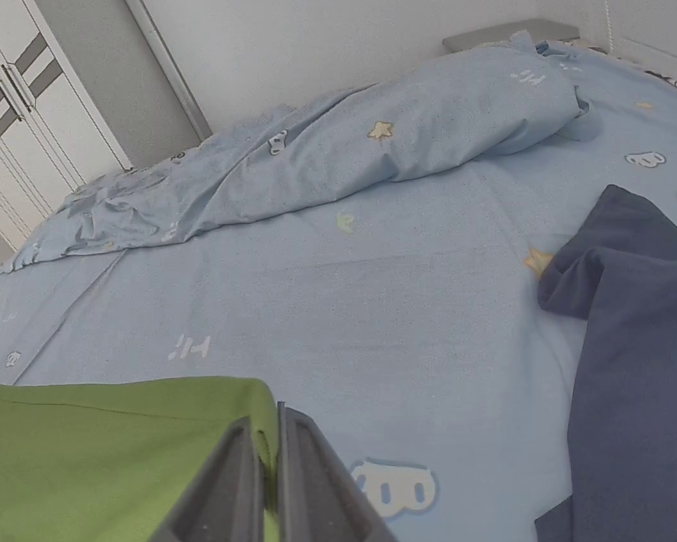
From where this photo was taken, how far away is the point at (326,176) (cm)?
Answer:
roughly 44.2 cm
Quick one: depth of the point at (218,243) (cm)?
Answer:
roughly 45.3 cm
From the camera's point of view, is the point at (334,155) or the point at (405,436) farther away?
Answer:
the point at (334,155)
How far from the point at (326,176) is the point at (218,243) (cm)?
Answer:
roughly 18.1 cm
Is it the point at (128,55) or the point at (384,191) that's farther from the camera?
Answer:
the point at (128,55)
